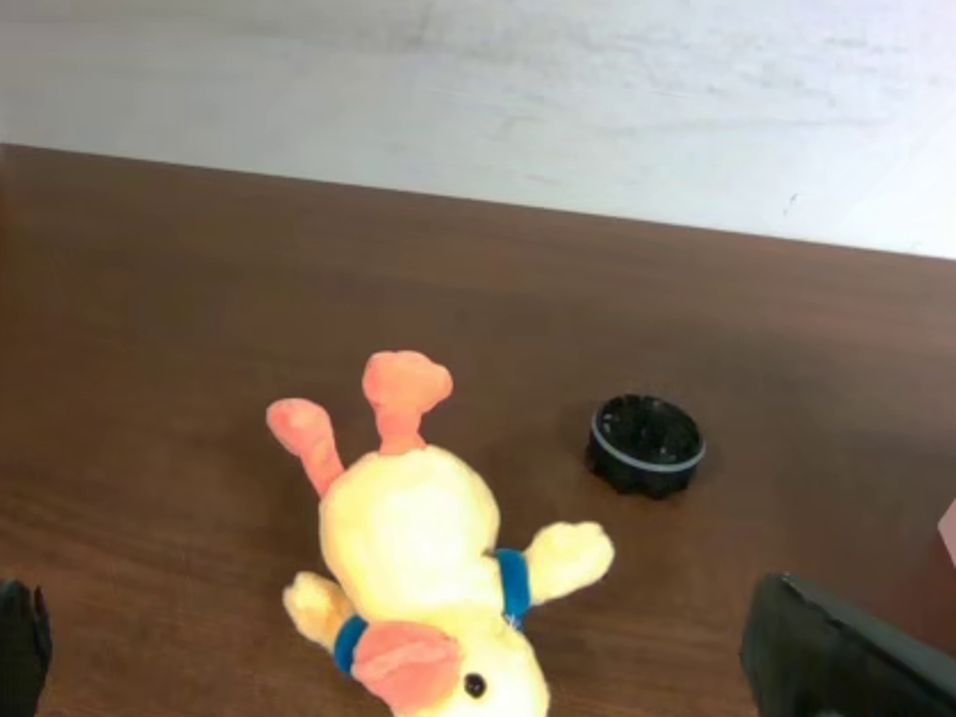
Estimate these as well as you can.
Which of the toy or the small round black cap at column 649, row 447 could be slid left, as the camera sees it, without getting any closer to the other? -> the toy
If a sheet were pulled sideways across the picture so it covered the toy before the small round black cap at column 649, row 447, which side would it come from, left or right? -> left
If the photo were read like a map with north at the top, which of the toy or the small round black cap at column 649, row 447 would be further north? -> the small round black cap
If pixels are streamed from the bottom row upward, does the toy arrive after the small round black cap at column 649, row 447? -> no
